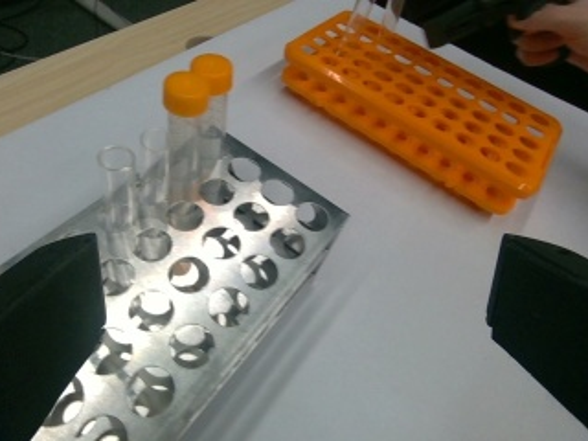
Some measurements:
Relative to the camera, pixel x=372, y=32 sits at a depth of 0.421 m.
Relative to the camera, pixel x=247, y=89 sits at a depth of 0.389 m.
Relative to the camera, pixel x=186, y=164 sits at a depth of 0.205 m.
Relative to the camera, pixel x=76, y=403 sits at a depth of 0.138 m.
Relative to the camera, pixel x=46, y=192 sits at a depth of 0.268 m.
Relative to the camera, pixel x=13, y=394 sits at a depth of 0.057 m.
